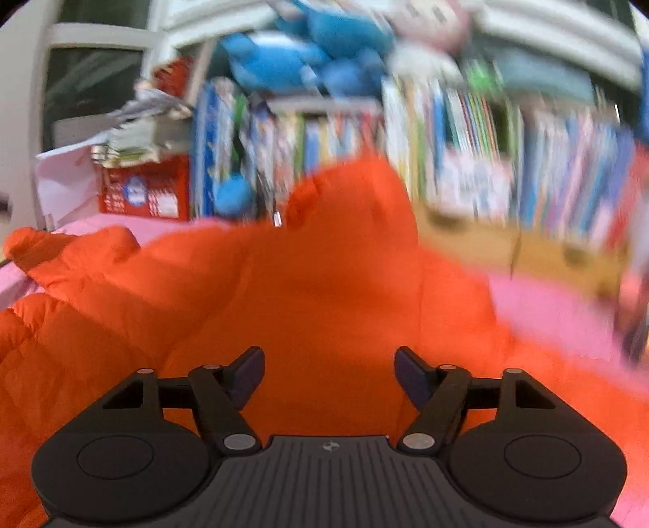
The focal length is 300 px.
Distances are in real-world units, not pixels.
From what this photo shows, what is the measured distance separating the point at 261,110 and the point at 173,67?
9.95 inches

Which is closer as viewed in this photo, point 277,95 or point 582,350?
point 582,350

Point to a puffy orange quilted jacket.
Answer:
[324,293]

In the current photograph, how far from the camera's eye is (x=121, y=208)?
63.9 cm

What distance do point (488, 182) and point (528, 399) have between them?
1.385 feet

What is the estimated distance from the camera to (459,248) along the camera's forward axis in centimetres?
44.6

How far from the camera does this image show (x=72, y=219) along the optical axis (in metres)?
0.58

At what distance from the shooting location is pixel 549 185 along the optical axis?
38.0cm

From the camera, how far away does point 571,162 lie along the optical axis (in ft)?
1.17

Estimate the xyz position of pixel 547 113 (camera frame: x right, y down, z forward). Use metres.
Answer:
(0.370, -0.259, 0.360)

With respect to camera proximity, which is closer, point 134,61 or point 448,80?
point 448,80

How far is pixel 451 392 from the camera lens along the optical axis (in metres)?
0.07

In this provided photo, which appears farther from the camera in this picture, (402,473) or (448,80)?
(448,80)

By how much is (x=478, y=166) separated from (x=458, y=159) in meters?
0.03

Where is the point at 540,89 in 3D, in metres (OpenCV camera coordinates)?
(0.378, -0.315, 0.370)

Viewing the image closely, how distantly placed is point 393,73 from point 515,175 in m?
0.28

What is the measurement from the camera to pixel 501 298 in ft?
1.19

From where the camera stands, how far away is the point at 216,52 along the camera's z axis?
46.6 cm

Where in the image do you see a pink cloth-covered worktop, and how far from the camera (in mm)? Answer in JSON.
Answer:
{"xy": [548, 313], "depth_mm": 327}
